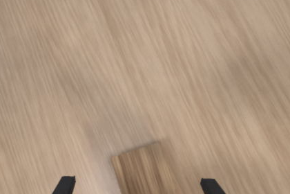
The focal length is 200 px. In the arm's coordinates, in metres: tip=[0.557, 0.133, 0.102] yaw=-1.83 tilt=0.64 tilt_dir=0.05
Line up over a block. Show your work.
Block: pixel (147, 186)
Spot straight below the gripper: (142, 175)
Gap right in the image ≈ 0.004 m
Gap up in the image ≈ -0.007 m
Image right, in the arm's axes = (cos(yaw), sin(yaw)) = (cos(-1.83), sin(-1.83)) = (-0.256, -0.967)
Image up, in the arm's axes = (-sin(yaw), cos(yaw)) = (0.967, -0.256)
Move = gap right × image right + gap up × image up = 0.004 × (-0.256, -0.967) + (-0.007) × (0.967, -0.256) = (-0.008, -0.002) m
New position = tip + move = (0.557, 0.133) + (-0.008, -0.002) = (0.549, 0.131) m
Distance to move = √((-0.008)² + (-0.002)²) = 0.008 m
Lined up before the move (within 0.02 m)? 0.008 < 0.02, so yes
